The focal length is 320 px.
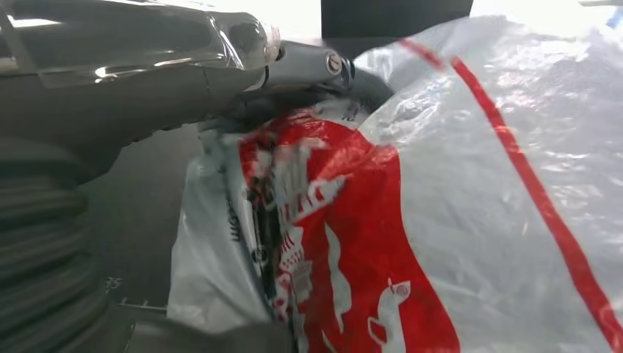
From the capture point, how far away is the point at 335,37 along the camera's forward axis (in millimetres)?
323
